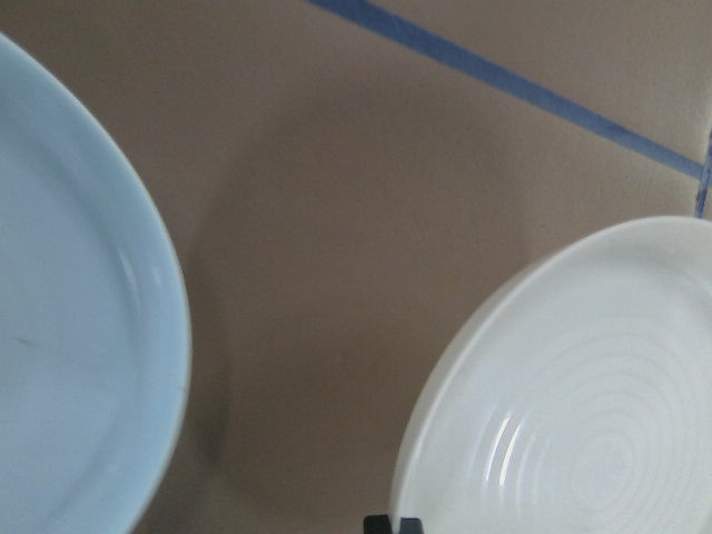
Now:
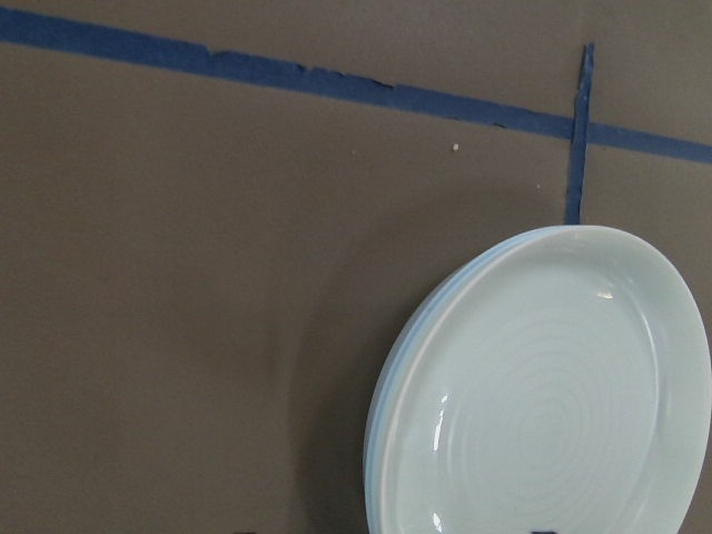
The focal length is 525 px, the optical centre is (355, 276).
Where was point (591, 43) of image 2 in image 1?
out of view
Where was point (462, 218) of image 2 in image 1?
out of view
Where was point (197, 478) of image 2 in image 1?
out of view
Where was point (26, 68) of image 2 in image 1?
out of view
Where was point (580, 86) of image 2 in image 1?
out of view
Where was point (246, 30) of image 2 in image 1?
out of view
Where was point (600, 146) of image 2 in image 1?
out of view
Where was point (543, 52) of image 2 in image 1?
out of view
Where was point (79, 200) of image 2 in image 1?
out of view
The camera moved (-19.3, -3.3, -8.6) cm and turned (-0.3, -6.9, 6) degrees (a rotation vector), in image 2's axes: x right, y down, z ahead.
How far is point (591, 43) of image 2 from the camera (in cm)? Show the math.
Same point in image 1: out of view, so can't triangulate
Depth by eye: about 24.6 cm
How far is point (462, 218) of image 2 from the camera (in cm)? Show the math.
Same point in image 1: out of view, so can't triangulate
Depth by eye: about 22.3 cm
